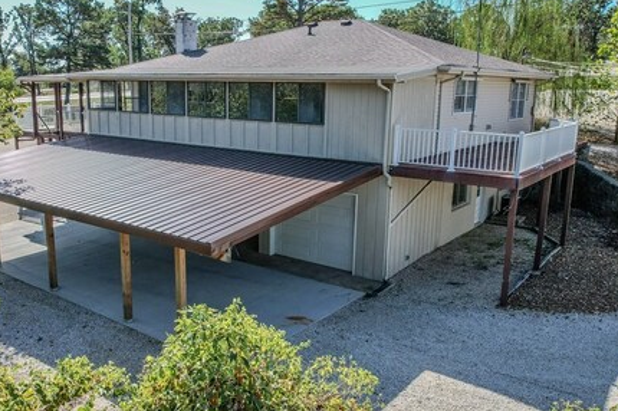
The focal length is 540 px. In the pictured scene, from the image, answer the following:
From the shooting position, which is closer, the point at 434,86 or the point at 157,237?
the point at 157,237

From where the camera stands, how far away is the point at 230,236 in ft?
25.2

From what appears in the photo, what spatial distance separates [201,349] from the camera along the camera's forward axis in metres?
3.10

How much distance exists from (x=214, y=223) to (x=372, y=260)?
4.62 metres

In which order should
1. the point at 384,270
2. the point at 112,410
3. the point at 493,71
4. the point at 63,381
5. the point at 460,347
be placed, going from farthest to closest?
the point at 493,71, the point at 384,270, the point at 460,347, the point at 112,410, the point at 63,381

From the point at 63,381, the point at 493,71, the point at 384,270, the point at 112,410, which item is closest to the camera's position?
the point at 63,381

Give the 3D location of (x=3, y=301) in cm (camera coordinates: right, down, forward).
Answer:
(-606, 190, 1027)

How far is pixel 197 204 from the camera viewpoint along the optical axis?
9121 millimetres

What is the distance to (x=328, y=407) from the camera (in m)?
3.40

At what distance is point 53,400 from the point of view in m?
3.65

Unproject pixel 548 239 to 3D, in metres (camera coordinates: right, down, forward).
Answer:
(6.34, 0.91, 14.89)

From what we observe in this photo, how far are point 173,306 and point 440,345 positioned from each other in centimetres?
497

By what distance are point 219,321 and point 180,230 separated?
4.79 m

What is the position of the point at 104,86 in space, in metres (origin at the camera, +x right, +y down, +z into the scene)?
(-6.30, -3.64, 16.24)

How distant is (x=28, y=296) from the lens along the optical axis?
10.5 metres

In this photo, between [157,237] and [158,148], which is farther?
[158,148]

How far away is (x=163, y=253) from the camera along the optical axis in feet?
44.0

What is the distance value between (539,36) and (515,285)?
1373 centimetres

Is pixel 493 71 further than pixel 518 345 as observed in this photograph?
Yes

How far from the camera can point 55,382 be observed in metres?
3.75

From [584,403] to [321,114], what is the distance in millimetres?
7368

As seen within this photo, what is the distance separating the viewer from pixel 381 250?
11585 millimetres

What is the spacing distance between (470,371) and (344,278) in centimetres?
418
